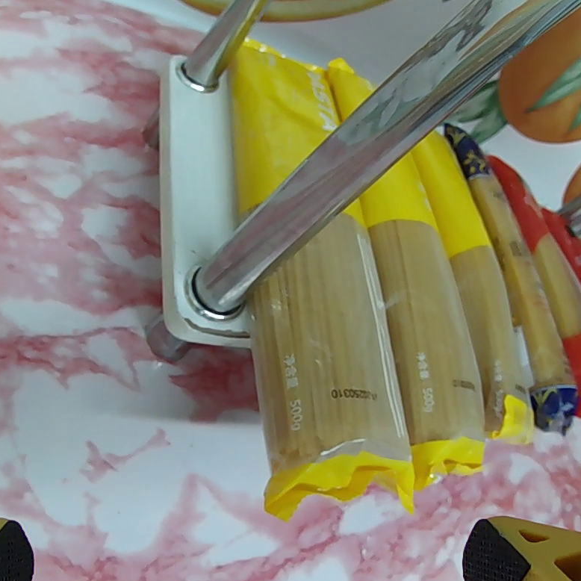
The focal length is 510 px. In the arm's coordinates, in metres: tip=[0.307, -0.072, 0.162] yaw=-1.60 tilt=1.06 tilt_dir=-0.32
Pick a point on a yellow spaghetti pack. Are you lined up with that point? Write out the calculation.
Yellow spaghetti pack: at (329, 396)
Where the gripper would land if it went straight down: (70, 548)
Error right in the picture ≈ 0.080 m
Error up in the picture ≈ 0.061 m
Picture right, in the arm's axes = (cos(yaw), sin(yaw)) = (cos(-1.60), sin(-1.60)) = (-0.029, -1.000)
Picture up, in the arm's axes = (-sin(yaw), cos(yaw)) = (1.000, -0.029)
Move = error right × picture right + error up × picture up = 0.080 × (-0.029, -1.000) + 0.061 × (1.000, -0.029) = (0.059, -0.082) m
Goal = tip + move = (0.307, -0.072) + (0.059, -0.082) = (0.366, -0.154) m
Distance to move = √(0.059² + (-0.082)²) = 0.101 m
Lined up (within 0.02 m)? 0.101 ≥ 0.02, so no
